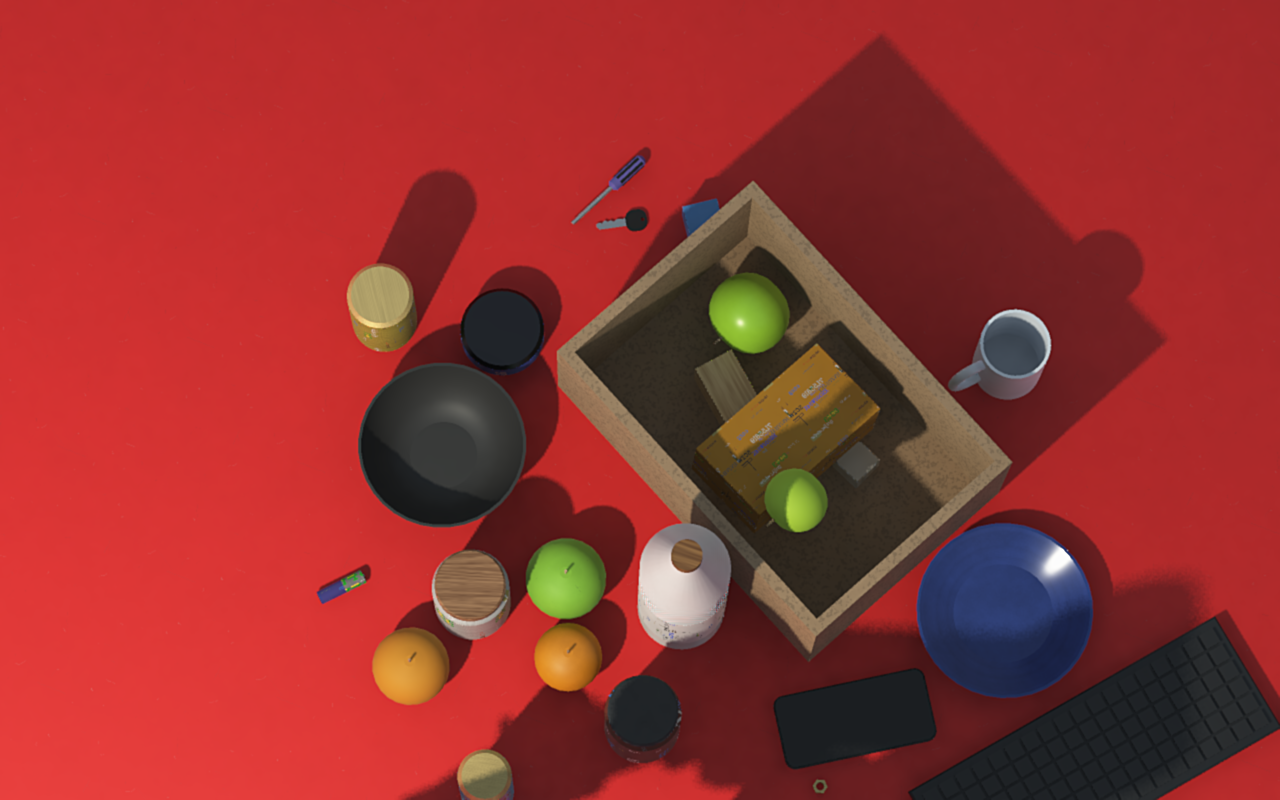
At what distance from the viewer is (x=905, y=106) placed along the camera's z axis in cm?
510.9

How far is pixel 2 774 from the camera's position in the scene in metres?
4.964

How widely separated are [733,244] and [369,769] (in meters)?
0.649

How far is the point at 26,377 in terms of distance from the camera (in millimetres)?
5044

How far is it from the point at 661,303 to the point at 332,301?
1.109ft

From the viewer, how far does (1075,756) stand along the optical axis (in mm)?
4960

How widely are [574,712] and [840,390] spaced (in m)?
0.421

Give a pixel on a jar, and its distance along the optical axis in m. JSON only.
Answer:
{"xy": [471, 594], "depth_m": 4.886}

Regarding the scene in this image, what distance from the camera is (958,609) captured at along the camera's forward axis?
5002mm

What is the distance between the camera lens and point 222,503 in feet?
16.471

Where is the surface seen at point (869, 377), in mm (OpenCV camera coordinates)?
(234, -23, 5049)

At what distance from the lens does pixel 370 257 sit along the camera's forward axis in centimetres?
507.2

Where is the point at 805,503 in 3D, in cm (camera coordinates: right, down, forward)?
(16.2, 10.1, 484.5)

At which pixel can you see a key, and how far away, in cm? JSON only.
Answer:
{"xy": [628, 221], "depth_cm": 507.9}

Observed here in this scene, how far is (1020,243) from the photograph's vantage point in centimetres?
508.2

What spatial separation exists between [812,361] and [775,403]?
0.059m
